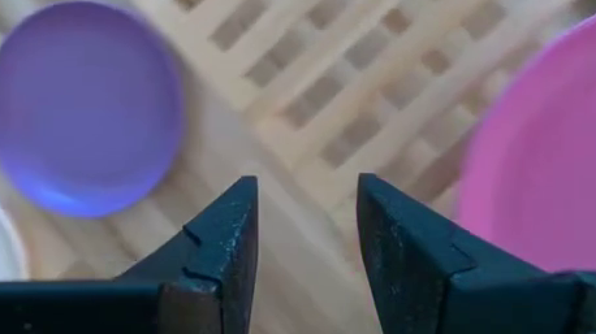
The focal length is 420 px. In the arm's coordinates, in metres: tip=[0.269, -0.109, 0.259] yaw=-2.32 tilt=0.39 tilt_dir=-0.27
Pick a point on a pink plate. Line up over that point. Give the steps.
Pink plate: pixel (569, 187)
Where the gripper would land: (329, 156)
Gap right in the image: about 0.109 m
Gap up in the image: about -0.012 m
Image right, in the arm's axes = (cos(yaw), sin(yaw)) = (cos(-2.32), sin(-2.32)) = (-0.681, -0.732)
Image up, in the arm's axes = (-sin(yaw), cos(yaw)) = (0.732, -0.681)
Move = gap right * image right + gap up * image up = 0.109 * (-0.681, -0.732) + (-0.012) * (0.732, -0.681) = (-0.083, -0.072) m
Goal = tip + move = (0.269, -0.109) + (-0.083, -0.072) = (0.186, -0.181) m
Distance to move = sqrt((-0.083)^2 + (-0.072)^2) = 0.110 m
Lined up before moving (within 0.02 m)? 0.110 >= 0.02, so no
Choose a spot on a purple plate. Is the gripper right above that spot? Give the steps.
Purple plate: pixel (83, 96)
Where the gripper would land: (329, 156)
Gap right in the image: about -0.243 m
Gap up in the image: about 0.038 m
Image right, in the arm's axes = (cos(yaw), sin(yaw)) = (cos(-2.32), sin(-2.32)) = (-0.681, -0.732)
Image up, in the arm's axes = (-sin(yaw), cos(yaw)) = (0.732, -0.681)
Move = gap right * image right + gap up * image up = -0.243 * (-0.681, -0.732) + 0.038 * (0.732, -0.681) = (0.193, 0.152) m
Goal = tip + move = (0.269, -0.109) + (0.193, 0.152) = (0.462, 0.043) m
Distance to move = sqrt(0.193^2 + 0.152^2) = 0.246 m
Lined up (within 0.02 m)? 0.246 >= 0.02, so no
